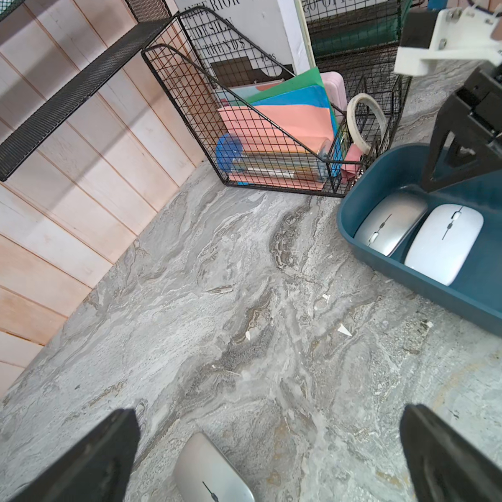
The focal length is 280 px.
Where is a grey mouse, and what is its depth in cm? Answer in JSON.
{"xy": [397, 213], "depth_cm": 36.5}
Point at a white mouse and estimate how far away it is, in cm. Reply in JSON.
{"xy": [447, 234], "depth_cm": 32.6}
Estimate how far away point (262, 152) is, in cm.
53.2
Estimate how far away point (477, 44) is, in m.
0.24
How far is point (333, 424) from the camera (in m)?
0.30
